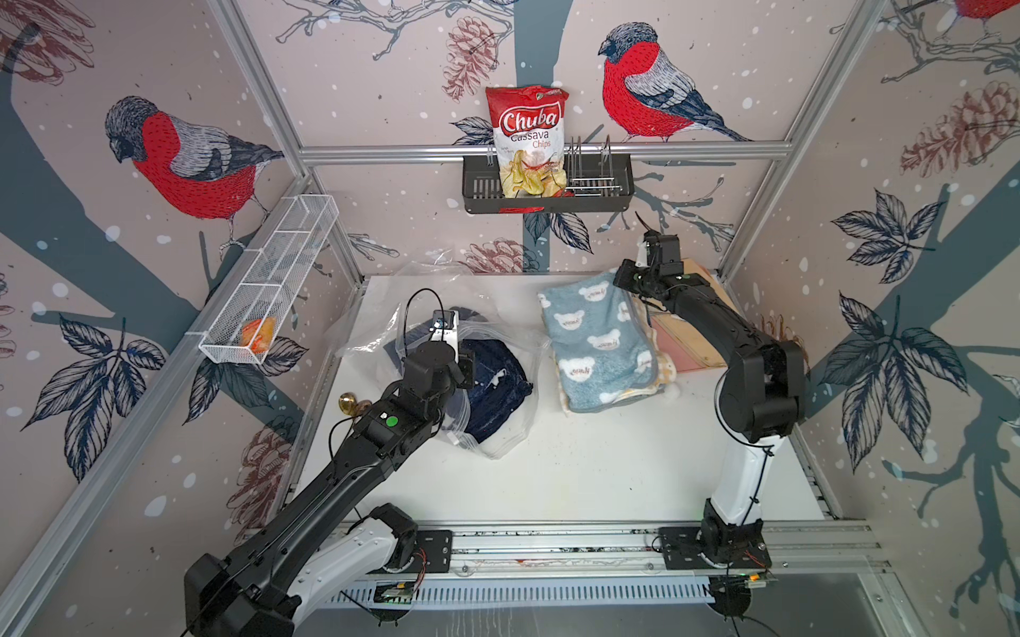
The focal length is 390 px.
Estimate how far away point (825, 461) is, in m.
0.889
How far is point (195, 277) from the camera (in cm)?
69.4
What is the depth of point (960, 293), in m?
0.604
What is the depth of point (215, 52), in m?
0.722
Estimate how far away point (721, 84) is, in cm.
87.0
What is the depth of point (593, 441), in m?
0.884
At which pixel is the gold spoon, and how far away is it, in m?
(345, 401), 0.942 m
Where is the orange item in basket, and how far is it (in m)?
(258, 335), 0.673 m
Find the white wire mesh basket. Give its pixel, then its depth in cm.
(248, 317), 73.2 cm
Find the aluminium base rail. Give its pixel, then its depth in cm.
(771, 550), 75.1 cm
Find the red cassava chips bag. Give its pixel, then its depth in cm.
(527, 120), 83.1 cm
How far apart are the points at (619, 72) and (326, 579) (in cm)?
105.6
